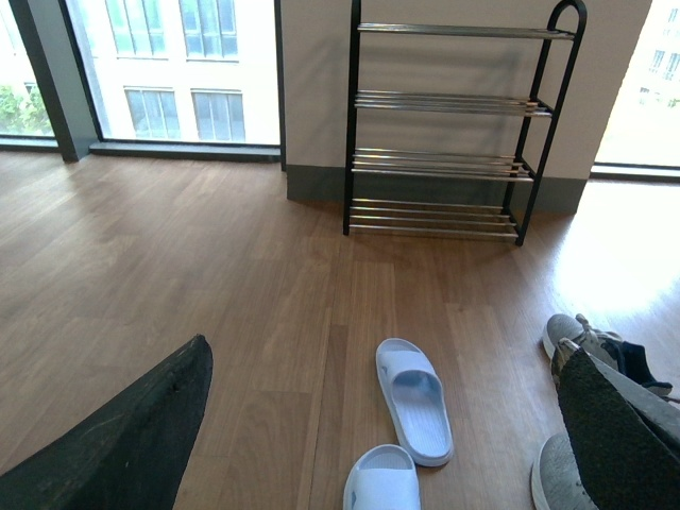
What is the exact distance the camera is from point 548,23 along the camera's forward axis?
1.093 m

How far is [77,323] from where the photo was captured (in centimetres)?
86.0

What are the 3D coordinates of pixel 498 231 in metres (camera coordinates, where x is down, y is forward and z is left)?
(-0.085, 1.240, -0.467)

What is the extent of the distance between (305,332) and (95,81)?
1698 millimetres

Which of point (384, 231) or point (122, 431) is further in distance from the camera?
point (384, 231)

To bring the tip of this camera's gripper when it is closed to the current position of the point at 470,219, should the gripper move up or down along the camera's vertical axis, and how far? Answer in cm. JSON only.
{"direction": "up", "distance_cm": 14.7}

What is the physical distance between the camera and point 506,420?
0.692 m

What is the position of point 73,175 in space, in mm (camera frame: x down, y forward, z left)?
(-318, 1585, 1002)

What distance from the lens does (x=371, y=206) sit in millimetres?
1394

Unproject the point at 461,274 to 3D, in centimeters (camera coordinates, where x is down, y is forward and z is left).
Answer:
(3.5, 103.5, -29.8)

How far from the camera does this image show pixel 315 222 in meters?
1.269

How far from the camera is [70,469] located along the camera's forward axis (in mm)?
60

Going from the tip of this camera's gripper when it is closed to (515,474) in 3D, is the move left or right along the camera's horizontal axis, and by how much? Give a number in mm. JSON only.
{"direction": "right", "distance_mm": 249}

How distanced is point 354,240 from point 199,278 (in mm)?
420

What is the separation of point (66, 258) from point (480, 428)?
1.047 m

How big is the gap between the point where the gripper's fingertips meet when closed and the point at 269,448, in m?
0.608

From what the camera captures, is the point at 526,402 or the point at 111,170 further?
the point at 111,170

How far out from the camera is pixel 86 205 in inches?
53.25

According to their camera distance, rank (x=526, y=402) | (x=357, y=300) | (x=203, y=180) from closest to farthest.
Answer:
(x=526, y=402) → (x=357, y=300) → (x=203, y=180)

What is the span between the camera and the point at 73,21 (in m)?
1.702

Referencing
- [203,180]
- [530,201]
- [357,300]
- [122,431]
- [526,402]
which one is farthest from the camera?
[203,180]

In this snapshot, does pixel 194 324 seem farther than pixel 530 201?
No

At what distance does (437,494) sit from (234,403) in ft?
1.126

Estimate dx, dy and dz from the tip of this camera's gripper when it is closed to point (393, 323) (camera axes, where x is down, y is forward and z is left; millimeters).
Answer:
(109, 771, -102)

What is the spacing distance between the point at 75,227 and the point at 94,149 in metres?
0.783

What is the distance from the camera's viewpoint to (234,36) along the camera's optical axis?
1867mm

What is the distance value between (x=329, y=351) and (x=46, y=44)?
1.675m
